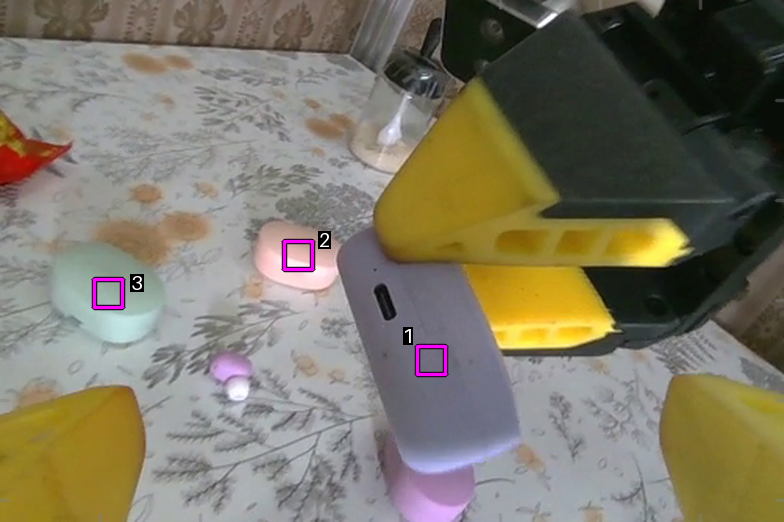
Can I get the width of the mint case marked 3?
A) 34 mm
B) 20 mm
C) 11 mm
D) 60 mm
D) 60 mm
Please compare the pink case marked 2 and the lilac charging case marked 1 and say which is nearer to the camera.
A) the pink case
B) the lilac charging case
B) the lilac charging case
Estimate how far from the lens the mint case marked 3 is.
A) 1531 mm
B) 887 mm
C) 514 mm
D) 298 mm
D) 298 mm
